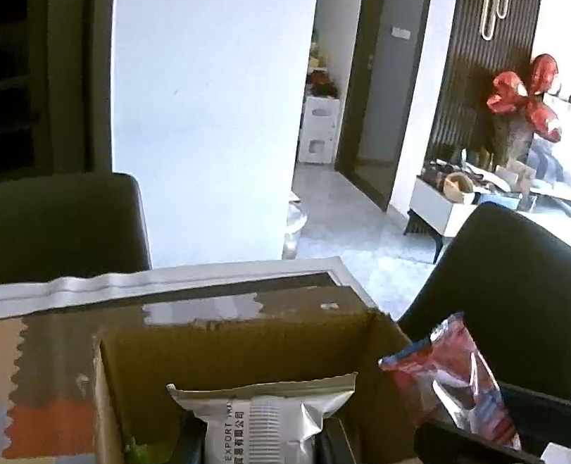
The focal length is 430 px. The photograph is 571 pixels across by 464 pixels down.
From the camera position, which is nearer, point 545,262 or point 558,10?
point 545,262

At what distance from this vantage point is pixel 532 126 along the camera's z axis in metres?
2.265

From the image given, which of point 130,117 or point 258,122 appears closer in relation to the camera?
point 130,117

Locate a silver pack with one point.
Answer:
(263,463)

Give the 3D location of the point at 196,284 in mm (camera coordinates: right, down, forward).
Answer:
(-130, 75, 621)

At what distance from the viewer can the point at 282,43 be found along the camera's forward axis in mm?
1271

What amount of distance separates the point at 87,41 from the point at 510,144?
93.76 inches

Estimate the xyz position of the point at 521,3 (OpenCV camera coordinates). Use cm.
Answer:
(143.7, -149.5, 212.4)

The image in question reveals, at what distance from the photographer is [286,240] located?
2.079m

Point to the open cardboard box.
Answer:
(119,428)

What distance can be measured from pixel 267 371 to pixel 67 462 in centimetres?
21.2

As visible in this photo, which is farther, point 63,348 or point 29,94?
point 29,94

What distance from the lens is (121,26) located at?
3.578 ft

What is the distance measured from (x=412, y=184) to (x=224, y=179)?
5.191ft

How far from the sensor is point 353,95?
3479 mm

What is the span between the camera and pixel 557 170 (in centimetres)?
300.8

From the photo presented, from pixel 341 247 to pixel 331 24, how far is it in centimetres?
231.2

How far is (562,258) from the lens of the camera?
66.3 cm

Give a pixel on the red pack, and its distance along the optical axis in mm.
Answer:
(457,393), 144 mm

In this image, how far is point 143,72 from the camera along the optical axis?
3.863 feet
